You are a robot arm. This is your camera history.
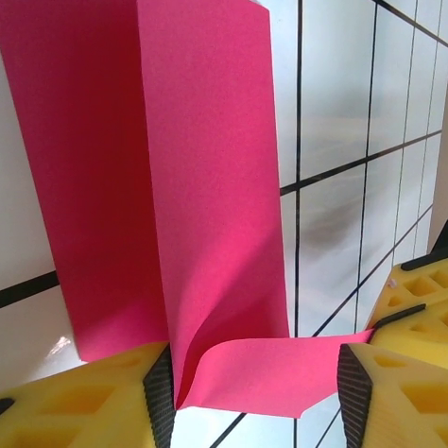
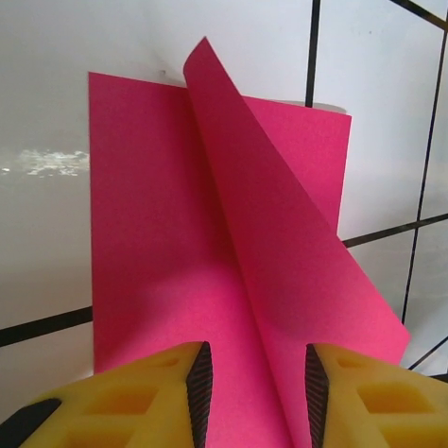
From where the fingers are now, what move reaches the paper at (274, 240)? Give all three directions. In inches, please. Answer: 0.2 to the right, 1.0 up, 0.7 forward
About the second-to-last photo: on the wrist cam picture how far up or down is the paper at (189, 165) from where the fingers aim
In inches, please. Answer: 1.5 up
